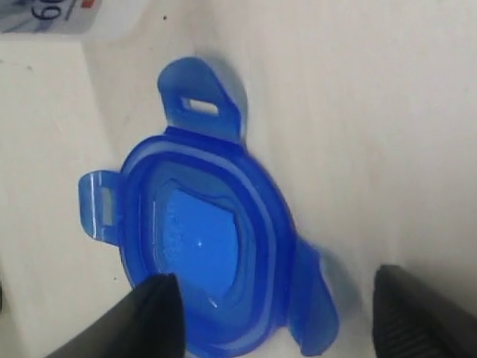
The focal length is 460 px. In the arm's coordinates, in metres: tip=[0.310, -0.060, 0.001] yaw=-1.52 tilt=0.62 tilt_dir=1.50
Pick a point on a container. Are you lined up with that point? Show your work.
Container: at (80, 19)
Spot straight below the gripper: (324, 286)
Offset right in the picture ~ -0.081 m
Offset up in the picture ~ 0.078 m
Picture right, in the arm's axes = (cos(yaw), sin(yaw)) = (cos(-1.52), sin(-1.52)) = (0.051, -0.999)
Picture up, in the arm's axes = (-sin(yaw), cos(yaw)) = (0.999, 0.051)
Move = offset right * picture right + offset up * picture up = -0.081 * (0.051, -0.999) + 0.078 * (0.999, 0.051) = (0.074, 0.085) m
New position = tip + move = (0.310, -0.060) + (0.074, 0.085) = (0.384, 0.025) m
Length of the move = sqrt(0.074**2 + 0.085**2) = 0.113 m
Lined up (within 0.02 m)? 0.113 >= 0.02, so no
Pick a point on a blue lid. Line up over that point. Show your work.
Blue lid: at (192, 209)
Spot straight below the gripper: (324, 286)
Offset right in the picture ~ -0.056 m
Offset up in the picture ~ 0.014 m
Picture right, in the arm's axes = (cos(yaw), sin(yaw)) = (cos(-1.52), sin(-1.52)) = (0.051, -0.999)
Picture up, in the arm's axes = (-sin(yaw), cos(yaw)) = (0.999, 0.051)
Move = offset right * picture right + offset up * picture up = -0.056 * (0.051, -0.999) + 0.014 * (0.999, 0.051) = (0.011, 0.057) m
New position = tip + move = (0.310, -0.060) + (0.011, 0.057) = (0.321, -0.003) m
Length of the move = sqrt(0.011**2 + 0.057**2) = 0.058 m
Already lined up (within 0.02 m)? 0.058 >= 0.02, so no
